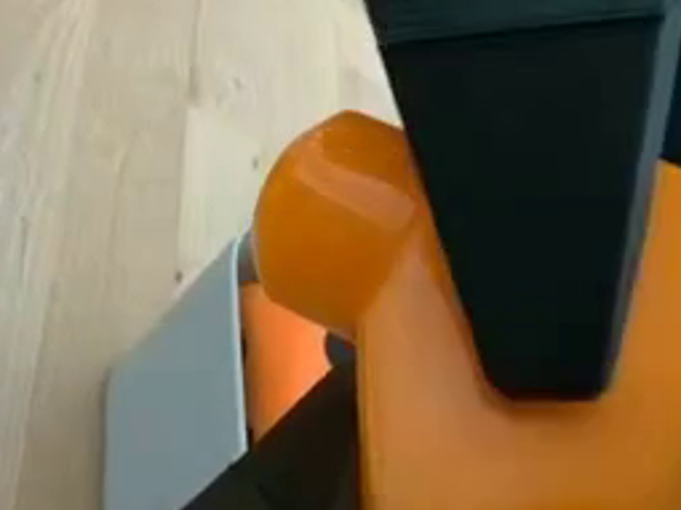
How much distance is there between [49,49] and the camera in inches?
13.89

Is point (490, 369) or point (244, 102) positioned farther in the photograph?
point (244, 102)

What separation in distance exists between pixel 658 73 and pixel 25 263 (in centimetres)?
26.3

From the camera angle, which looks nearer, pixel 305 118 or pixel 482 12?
pixel 482 12

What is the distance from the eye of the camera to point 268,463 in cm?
7.8

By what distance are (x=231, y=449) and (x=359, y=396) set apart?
0.143 m

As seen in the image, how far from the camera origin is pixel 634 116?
2.85 inches

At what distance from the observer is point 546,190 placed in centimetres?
7.5

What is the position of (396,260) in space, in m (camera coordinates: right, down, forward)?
(0.006, 0.001, 0.088)

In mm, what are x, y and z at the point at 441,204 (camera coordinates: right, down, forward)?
(9, -5, 78)

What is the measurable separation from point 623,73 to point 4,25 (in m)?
0.318

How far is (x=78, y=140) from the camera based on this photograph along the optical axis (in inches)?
13.44

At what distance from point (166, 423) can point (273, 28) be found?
27.6cm

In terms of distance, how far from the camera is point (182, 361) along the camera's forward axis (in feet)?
0.841

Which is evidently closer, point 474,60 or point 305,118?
point 474,60

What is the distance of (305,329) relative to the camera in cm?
25.1

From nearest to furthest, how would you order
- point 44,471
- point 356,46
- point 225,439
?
point 225,439
point 44,471
point 356,46

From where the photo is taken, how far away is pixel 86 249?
320 mm

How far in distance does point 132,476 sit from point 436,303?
20.3 centimetres

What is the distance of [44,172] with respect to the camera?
322mm

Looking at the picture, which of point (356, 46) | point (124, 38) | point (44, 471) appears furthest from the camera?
point (356, 46)

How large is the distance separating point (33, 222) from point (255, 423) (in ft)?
0.403

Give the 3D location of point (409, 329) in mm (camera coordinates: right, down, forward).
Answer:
(7, 7, 85)
